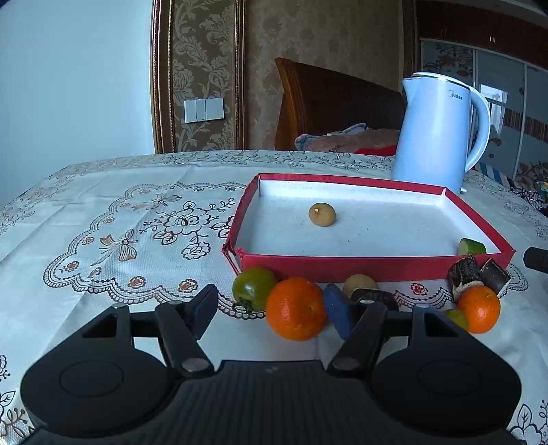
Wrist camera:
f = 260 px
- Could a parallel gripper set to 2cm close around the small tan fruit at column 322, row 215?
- No
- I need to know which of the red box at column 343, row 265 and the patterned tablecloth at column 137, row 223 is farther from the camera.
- The patterned tablecloth is farther.
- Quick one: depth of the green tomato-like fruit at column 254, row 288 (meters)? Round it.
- I'd estimate 0.18m.
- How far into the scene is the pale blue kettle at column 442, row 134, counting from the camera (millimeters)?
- It's roughly 354mm from the lens.
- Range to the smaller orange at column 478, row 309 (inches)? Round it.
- It's 6in away.
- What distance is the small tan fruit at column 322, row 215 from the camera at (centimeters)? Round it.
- 30cm from the camera.
